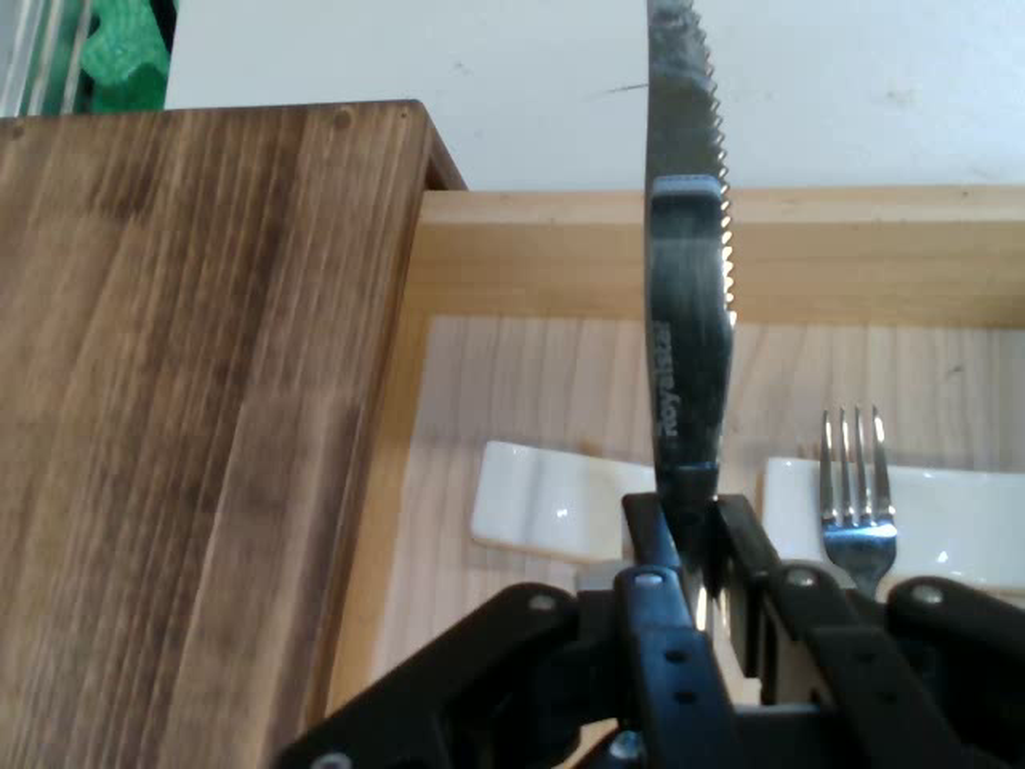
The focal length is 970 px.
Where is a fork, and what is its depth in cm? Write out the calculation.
Location: (859, 537)
Endpoints: (820, 507), (891, 500)
Size in the image = √((891 − 820)² + (507 − 500)²) = 71 px
Physical size ≈ 2.6 cm
Depth = focal length × physical size / size in the image = 970 × 2.6 / 71 = 35.5 cm
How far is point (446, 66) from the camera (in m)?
0.56
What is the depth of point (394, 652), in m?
0.42
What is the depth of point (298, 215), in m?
0.39
